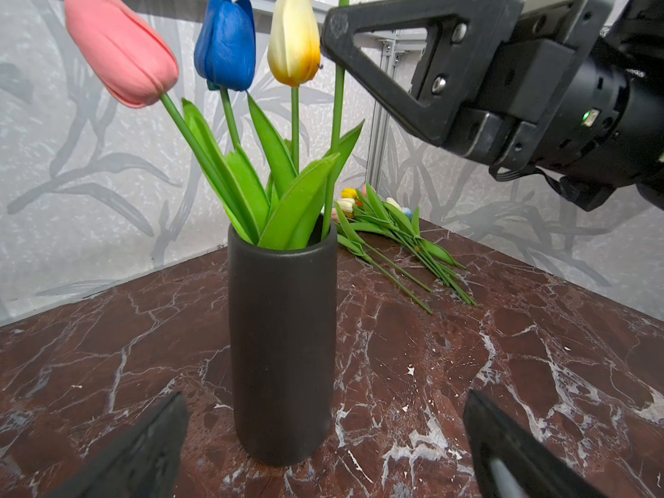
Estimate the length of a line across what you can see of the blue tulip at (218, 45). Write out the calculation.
Real size ≈ 3.2 cm
Edges: (196, 45), (255, 45)
Size in pixels = 255 - 196 = 59 px
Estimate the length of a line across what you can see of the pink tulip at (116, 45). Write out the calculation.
Real size ≈ 3.2 cm
Edges: (90, 66), (147, 23)
Size in pixels = sqrt((147 - 90)^2 + (66 - 23)^2) = 71 px
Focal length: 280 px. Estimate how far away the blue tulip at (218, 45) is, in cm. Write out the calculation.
Depth = focal length * real size / size in pixels = 280 * 3.2 / 59 = 15.2 cm
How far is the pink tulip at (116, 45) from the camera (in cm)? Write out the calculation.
Depth = focal length * real size / size in pixels = 280 * 3.2 / 71 = 12.6 cm
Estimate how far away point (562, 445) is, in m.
0.292
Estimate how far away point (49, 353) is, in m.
0.339
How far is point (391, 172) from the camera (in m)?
0.825
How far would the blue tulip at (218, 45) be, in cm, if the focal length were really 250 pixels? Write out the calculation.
Depth = focal length * real size / size in pixels = 250 * 3.2 / 59 = 13.6 cm
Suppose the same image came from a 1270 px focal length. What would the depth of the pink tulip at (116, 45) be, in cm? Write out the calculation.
Depth = focal length * real size / size in pixels = 1270 * 3.2 / 71 = 57.2 cm
